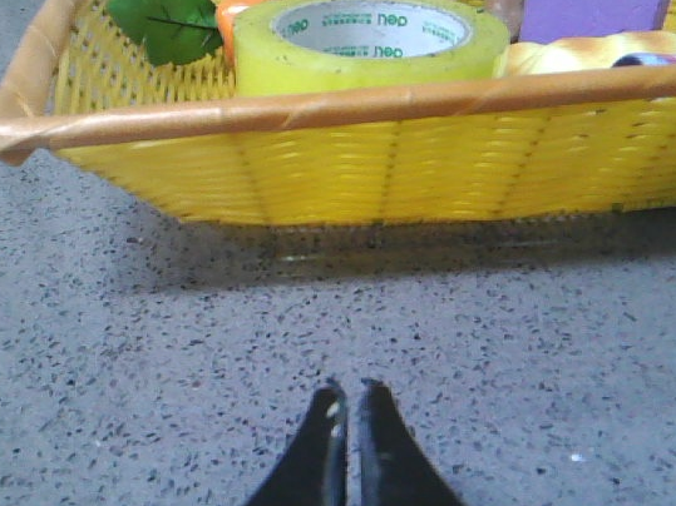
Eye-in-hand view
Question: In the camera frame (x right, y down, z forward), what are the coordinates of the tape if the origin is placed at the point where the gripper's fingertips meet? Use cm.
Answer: 0.7, -13.9, 17.5

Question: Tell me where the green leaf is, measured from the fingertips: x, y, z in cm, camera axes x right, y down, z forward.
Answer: -9.2, -15.9, 19.5

